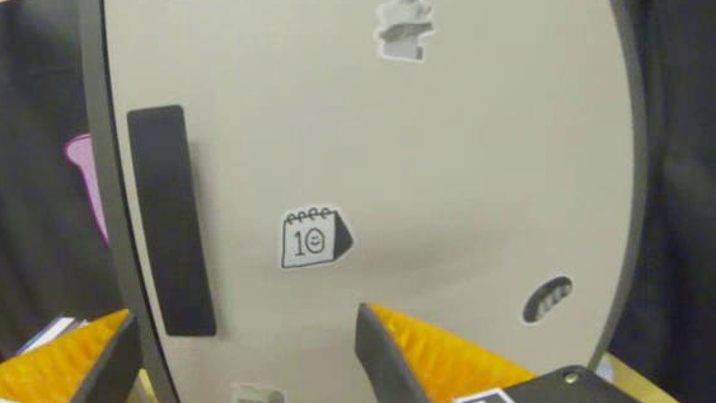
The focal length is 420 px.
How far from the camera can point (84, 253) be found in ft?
2.13

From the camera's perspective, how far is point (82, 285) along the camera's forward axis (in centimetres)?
65.1

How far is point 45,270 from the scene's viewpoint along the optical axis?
24.33 inches

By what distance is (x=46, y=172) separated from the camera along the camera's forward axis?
0.59m

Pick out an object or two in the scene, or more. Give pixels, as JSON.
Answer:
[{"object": "dark vertical handle", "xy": [173, 223]}, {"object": "cabinet", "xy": [369, 136]}]

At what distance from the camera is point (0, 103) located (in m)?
0.53

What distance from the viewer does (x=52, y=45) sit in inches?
21.62

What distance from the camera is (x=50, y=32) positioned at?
54.1 cm
